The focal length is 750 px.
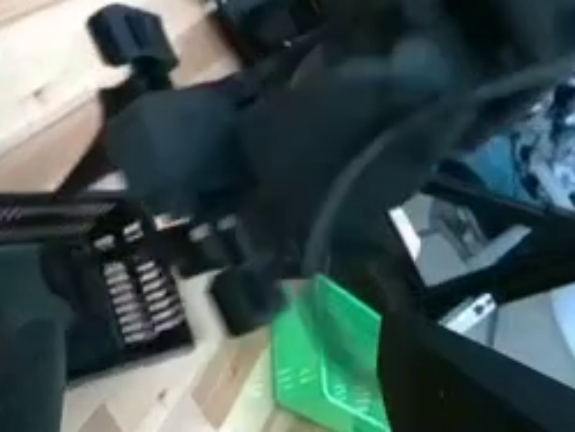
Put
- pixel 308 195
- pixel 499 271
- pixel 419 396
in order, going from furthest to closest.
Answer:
pixel 499 271 → pixel 308 195 → pixel 419 396

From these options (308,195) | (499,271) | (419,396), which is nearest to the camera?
(419,396)

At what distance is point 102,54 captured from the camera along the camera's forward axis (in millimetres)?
380

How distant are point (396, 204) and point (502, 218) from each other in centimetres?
57.4

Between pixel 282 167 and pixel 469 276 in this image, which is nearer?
pixel 282 167

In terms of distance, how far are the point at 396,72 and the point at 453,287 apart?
0.65m

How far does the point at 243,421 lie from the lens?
58.8cm

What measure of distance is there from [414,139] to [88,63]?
1.232 ft

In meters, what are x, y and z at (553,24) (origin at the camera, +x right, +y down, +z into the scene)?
(0.103, -0.076, 0.320)

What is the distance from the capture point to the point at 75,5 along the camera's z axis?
0.60 meters

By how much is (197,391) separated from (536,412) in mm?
497

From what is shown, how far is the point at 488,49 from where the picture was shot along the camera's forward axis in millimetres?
320

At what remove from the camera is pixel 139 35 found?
385 millimetres

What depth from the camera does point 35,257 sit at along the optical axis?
17.16 inches

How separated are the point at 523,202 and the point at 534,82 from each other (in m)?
0.52

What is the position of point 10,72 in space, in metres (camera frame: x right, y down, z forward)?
(-0.195, -0.102, 0.504)

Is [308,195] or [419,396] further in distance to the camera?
[308,195]

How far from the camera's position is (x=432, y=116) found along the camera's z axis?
0.28 meters

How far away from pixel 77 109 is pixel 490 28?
1.098 feet

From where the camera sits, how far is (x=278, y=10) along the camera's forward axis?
0.80 m

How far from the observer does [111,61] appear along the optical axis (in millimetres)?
378

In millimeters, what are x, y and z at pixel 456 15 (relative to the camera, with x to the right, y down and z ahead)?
(66, -81, 318)
